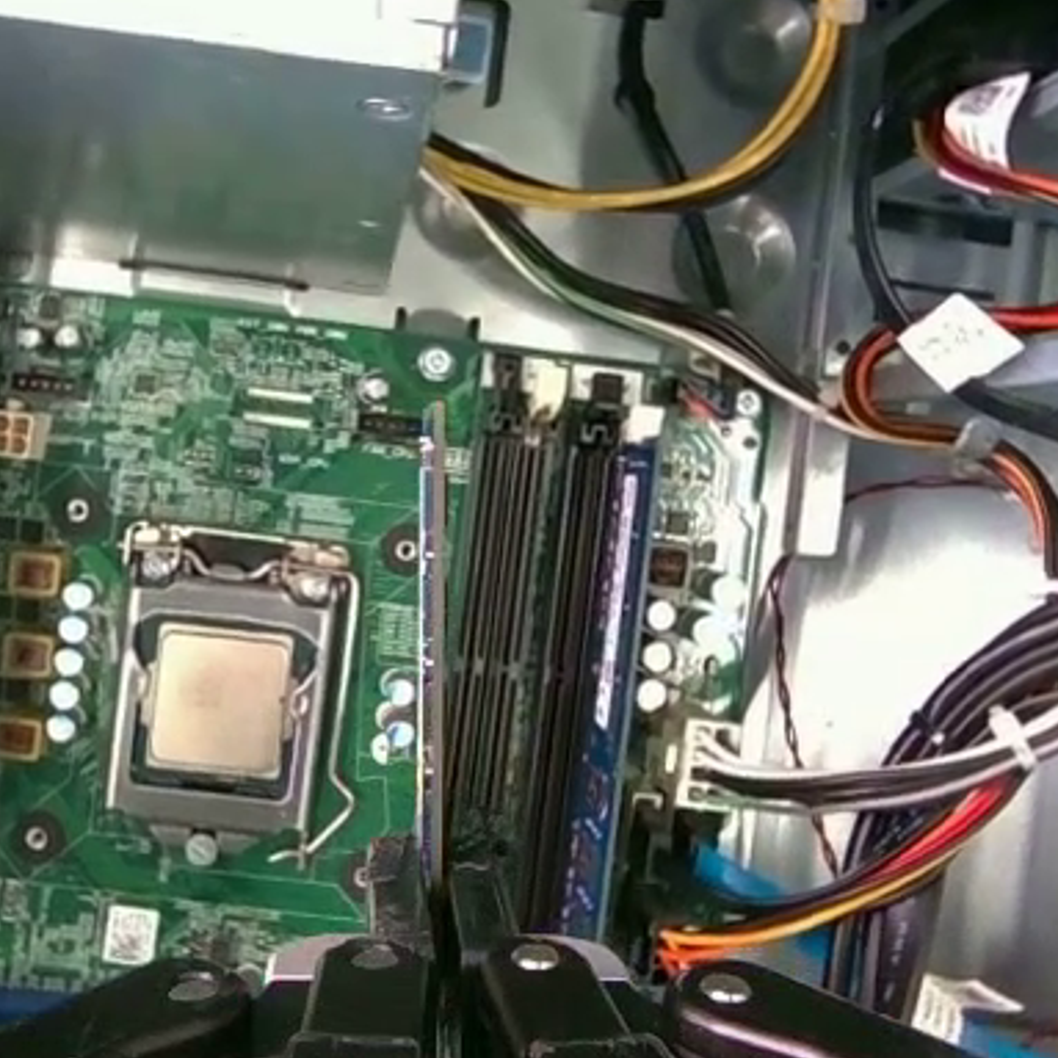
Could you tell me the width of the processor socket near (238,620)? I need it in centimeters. About 4.9 cm, judging by the image.
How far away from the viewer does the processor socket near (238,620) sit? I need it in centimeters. It's 24.5 cm away.
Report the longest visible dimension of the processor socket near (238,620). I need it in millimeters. Somewhere around 70 mm.
